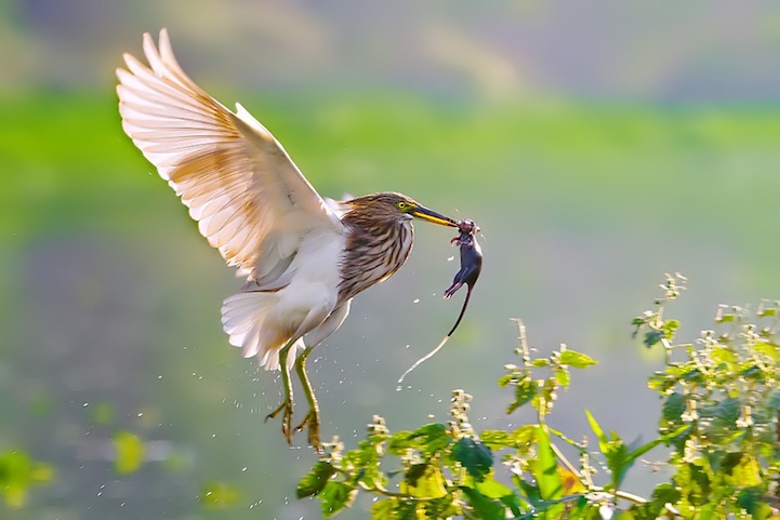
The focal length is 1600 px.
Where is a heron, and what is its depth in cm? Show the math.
Position in the image: (265, 220)
Edges: (129, 54), (340, 323)
Span in pixels = sqrt((340 - 129)**2 + (323 - 54)**2) = 342 px
Actual span ~ 41.9 cm
Depth = focal length * actual span / span in pixels = 1600 * 41.9 / 342 = 196.0 cm
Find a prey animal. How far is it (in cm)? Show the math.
Position in the image: (459, 281)
Edges: (400, 389), (478, 227)
Span in pixels = sqrt((478 - 400)**2 + (389 - 227)**2) = 180 px
Actual span ~ 22.1 cm
Depth = focal length * actual span / span in pixels = 1600 * 22.1 / 180 = 196.4 cm
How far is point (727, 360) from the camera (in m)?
1.85
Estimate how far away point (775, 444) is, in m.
1.73
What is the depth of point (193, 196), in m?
1.90
